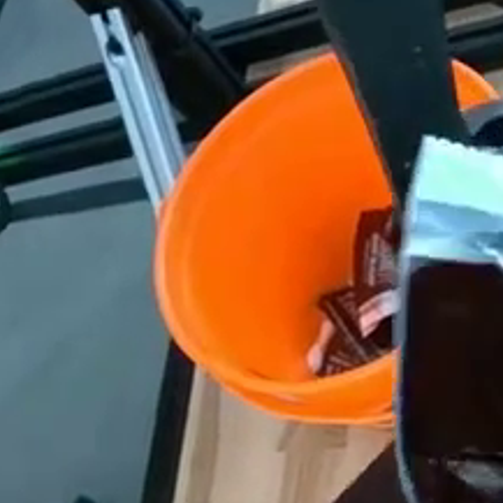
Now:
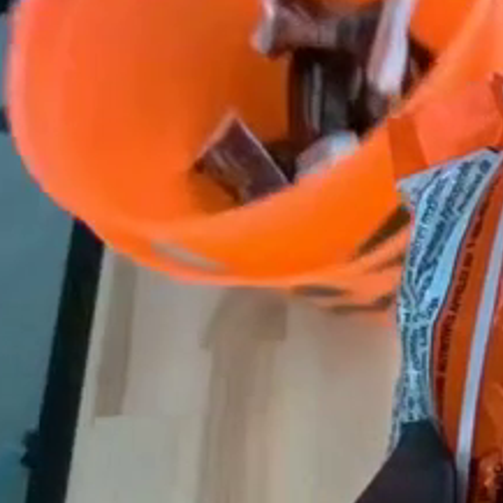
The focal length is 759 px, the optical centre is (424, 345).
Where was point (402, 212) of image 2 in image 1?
hidden
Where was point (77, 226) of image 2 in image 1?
[173, 345]
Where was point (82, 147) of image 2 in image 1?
[203, 310]
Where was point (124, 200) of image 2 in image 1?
[233, 350]
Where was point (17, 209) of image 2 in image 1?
[76, 288]
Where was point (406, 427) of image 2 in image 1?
moved
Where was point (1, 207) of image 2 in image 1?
[61, 285]
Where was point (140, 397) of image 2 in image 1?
[224, 491]
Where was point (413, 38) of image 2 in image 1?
hidden
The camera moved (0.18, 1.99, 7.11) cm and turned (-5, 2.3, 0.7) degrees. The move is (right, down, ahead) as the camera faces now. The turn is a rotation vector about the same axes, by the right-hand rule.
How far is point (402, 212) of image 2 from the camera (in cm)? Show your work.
Match in image 1: hidden, so can't triangulate
Estimated depth ≈ 19.2 cm
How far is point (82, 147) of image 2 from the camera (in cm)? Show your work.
Match in image 1: (203, 310)
Lens distortion: small
With the camera's turn undone = (203, 310) rotated by (5, -2.3, -0.7) degrees = (167, 245)
Shift in y = 245 - 147 = 98 px
Pixels from centre = 245 - 345 = -100 px
Depth = (focal length × move down - pixels from centre × move ahead) / shift = (759 × 1.99 - (-100) × 7.11) / 98 = (1510.41 - (-711)) / 98 = 2221.41 / 98 = 22.7 cm
